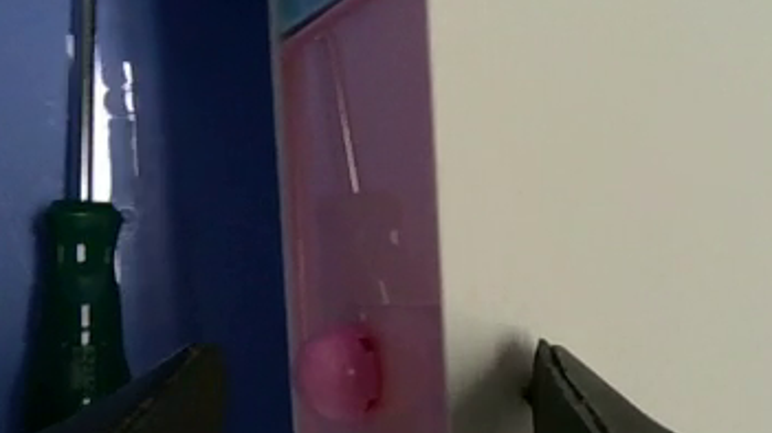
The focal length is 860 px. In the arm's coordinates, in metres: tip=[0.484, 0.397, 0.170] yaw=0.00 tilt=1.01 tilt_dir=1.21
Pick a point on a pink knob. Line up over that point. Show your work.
Pink knob: at (339, 365)
Spot straight below the gripper: (331, 356)
Gap right in the picture ≈ 0.001 m
Gap up in the picture ≈ -0.002 m
Picture right, in the arm's axes = (cos(yaw), sin(yaw)) = (cos(0.00), sin(0.00)) = (1.000, 0.000)
Picture up, in the arm's axes = (-sin(yaw), cos(yaw)) = (0.000, 1.000)
Move = gap right × picture right + gap up × picture up = 0.001 × (1.000, 0.000) + (-0.002) × (0.000, 1.000) = (0.001, -0.002) m
Goal = tip + move = (0.484, 0.397) + (0.001, -0.002) = (0.485, 0.395) m
Length of the move = √(0.001² + (-0.002)²) = 0.002 m
Already lined up (within 0.02 m)? 0.002 < 0.02, so yes
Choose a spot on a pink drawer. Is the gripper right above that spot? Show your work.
Pink drawer: at (359, 168)
Spot straight below the gripper: (331, 356)
Gap right in the picture ≈ 0.003 m
Gap up in the picture ≈ 0.036 m
Picture right, in the arm's axes = (cos(yaw), sin(yaw)) = (cos(0.00), sin(0.00)) = (1.000, 0.000)
Picture up, in the arm's axes = (-sin(yaw), cos(yaw)) = (0.000, 1.000)
Move = gap right × picture right + gap up × picture up = 0.003 × (1.000, 0.000) + 0.036 × (0.000, 1.000) = (0.003, 0.036) m
Goal = tip + move = (0.484, 0.397) + (0.003, 0.036) = (0.487, 0.433) m
Length of the move = √(0.003² + 0.036²) = 0.036 m
Lined up (within 0.02 m)? 0.036 ≥ 0.02, so no
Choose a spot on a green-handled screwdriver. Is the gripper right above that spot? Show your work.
Green-handled screwdriver: at (75, 359)
Spot straight below the gripper: (331, 356)
Gap right in the picture ≈ -0.032 m
Gap up in the picture ≈ -0.007 m
Picture right, in the arm's axes = (cos(yaw), sin(yaw)) = (cos(0.00), sin(0.00)) = (1.000, 0.000)
Picture up, in the arm's axes = (-sin(yaw), cos(yaw)) = (0.000, 1.000)
Move = gap right × picture right + gap up × picture up = -0.032 × (1.000, 0.000) + (-0.007) × (0.000, 1.000) = (-0.032, -0.007) m
Goal = tip + move = (0.484, 0.397) + (-0.032, -0.007) = (0.452, 0.390) m
Length of the move = √((-0.032)² + (-0.007)²) = 0.033 m
Lined up (within 0.02 m)? 0.033 ≥ 0.02, so no
